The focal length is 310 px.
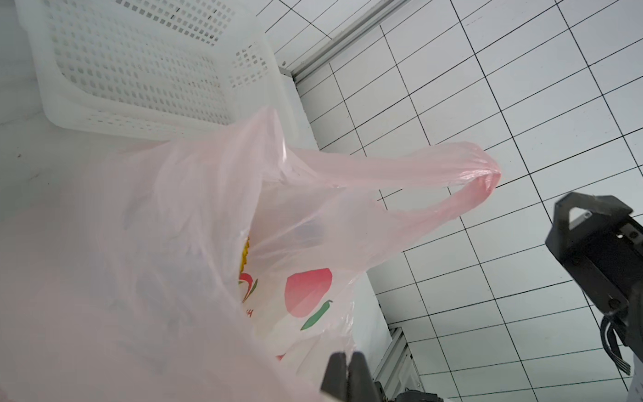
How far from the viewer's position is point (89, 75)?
1.317ft

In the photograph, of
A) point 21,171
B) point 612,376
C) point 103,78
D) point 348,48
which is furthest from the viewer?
point 348,48

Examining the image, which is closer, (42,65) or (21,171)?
(42,65)

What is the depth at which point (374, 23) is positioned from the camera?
76.9 centimetres

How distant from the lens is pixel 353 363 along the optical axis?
3.24 inches

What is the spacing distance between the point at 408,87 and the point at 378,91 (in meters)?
0.078

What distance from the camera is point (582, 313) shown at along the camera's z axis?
0.608 m

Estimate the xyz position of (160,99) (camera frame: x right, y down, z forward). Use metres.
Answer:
(-0.240, -0.144, 0.475)

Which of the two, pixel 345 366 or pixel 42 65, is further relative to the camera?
pixel 42 65

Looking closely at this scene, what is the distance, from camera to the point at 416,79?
2.434 ft

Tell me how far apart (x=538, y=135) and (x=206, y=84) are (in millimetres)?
670

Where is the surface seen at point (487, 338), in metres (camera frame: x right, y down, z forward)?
(0.389, 0.299, 0.708)

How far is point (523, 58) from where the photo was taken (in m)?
0.622

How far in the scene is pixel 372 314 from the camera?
747mm

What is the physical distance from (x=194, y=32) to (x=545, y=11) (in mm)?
686

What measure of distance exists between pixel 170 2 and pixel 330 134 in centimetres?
48.5

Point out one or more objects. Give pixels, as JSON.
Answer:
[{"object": "free handle", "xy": [470, 171]}]

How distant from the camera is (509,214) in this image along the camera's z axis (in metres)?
0.663
